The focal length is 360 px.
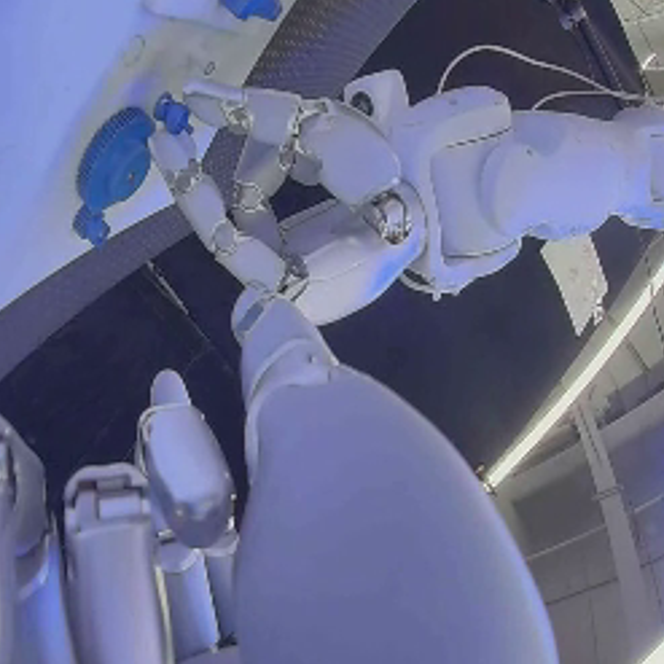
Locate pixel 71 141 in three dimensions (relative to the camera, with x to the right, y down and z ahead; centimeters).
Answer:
(-13.8, -9.3, 16.2)

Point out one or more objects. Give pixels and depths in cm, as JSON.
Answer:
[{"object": "disc", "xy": [111, 154], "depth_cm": 18.6}]

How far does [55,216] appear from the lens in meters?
0.19

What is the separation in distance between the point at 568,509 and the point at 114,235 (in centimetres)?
355.9

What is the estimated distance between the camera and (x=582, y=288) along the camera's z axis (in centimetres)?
108.6

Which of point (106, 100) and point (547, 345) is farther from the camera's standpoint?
point (547, 345)

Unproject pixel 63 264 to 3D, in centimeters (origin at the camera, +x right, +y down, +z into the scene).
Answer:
(-19.8, -5.0, 22.6)

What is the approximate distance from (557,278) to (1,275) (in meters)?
1.30

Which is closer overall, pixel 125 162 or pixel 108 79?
pixel 108 79

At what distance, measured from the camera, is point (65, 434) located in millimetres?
598

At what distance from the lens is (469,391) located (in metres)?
1.11

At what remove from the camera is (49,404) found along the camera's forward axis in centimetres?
57.2

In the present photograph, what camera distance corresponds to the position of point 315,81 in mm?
510

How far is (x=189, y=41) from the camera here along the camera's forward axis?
0.20m

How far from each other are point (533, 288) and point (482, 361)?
250mm

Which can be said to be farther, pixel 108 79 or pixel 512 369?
pixel 512 369

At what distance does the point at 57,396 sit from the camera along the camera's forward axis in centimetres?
58.8

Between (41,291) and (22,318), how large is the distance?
0.074 feet
